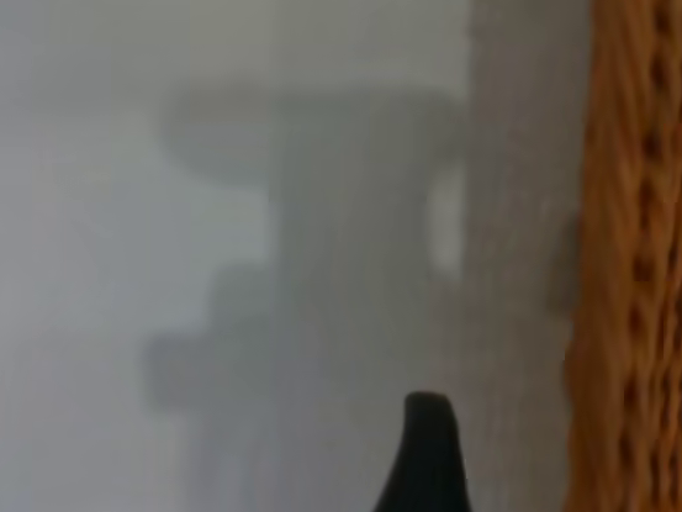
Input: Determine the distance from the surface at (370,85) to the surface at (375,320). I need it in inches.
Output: They're about 3.0 inches apart.
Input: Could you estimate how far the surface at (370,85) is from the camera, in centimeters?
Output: Around 24.8 centimeters.
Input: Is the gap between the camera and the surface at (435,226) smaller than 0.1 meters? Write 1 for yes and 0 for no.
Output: 0
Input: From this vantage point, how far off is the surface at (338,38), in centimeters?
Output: I'd estimate 24.7 centimeters.
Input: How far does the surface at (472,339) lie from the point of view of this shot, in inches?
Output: I'd say 9.9 inches.
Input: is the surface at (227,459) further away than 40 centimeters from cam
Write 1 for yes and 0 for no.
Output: 0
